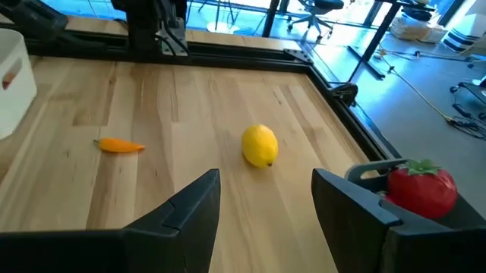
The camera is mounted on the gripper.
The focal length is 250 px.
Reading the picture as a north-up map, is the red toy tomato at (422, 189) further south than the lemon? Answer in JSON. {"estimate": "yes"}
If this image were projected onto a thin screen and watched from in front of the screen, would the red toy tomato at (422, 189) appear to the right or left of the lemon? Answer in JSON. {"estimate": "right"}
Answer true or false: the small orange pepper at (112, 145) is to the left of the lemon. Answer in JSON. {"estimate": "true"}
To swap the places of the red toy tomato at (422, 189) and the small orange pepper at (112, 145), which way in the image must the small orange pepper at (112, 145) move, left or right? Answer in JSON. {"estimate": "right"}
